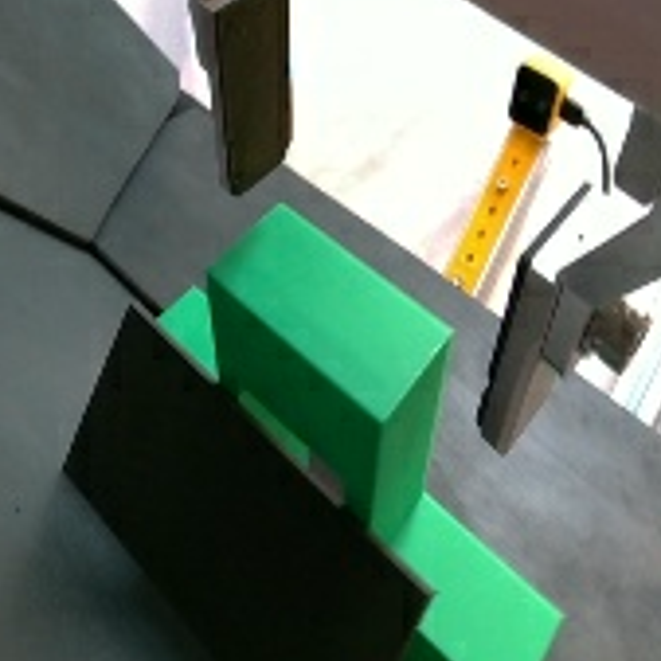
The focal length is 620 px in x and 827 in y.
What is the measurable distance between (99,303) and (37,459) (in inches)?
9.18

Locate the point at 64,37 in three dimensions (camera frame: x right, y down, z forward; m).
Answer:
(-0.225, -0.186, 0.531)

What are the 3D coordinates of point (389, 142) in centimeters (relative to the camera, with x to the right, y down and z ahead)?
(6.2, -14.8, 66.3)

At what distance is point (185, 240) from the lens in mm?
546

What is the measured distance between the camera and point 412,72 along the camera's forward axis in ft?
2.19

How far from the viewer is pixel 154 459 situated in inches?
7.44

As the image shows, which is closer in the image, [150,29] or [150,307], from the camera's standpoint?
[150,307]

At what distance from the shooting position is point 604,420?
46.1 centimetres

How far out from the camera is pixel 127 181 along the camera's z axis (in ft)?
1.93

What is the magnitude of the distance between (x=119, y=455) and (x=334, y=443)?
0.08m

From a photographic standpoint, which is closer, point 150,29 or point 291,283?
point 291,283

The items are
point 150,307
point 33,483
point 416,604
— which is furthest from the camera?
point 150,307

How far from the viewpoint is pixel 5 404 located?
21.6 centimetres

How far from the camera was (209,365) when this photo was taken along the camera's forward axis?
22.2cm

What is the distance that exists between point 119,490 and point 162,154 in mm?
470

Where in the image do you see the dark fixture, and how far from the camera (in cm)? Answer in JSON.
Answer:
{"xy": [232, 576], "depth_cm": 17.2}

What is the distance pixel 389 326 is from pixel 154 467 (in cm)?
8.4

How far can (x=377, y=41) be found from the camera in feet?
2.26
